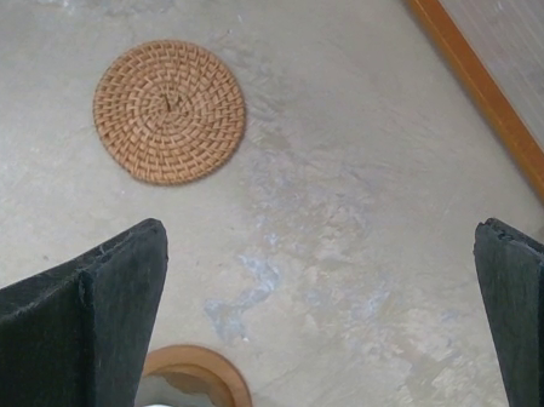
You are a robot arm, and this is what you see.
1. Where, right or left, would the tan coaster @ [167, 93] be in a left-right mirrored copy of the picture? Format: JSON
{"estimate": "right"}
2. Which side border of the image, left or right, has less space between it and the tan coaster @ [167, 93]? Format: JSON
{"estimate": "left"}
